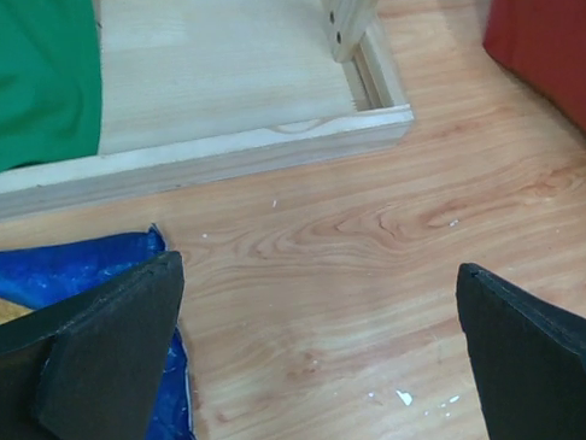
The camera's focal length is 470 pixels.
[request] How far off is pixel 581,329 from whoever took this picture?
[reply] approximately 0.088 m
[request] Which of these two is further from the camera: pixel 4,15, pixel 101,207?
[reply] pixel 101,207
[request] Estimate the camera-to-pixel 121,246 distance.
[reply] approximately 0.350 m
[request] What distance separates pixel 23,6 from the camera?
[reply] approximately 0.353 m
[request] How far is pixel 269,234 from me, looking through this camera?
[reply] approximately 0.398 m
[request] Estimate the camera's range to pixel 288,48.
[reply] approximately 0.450 m
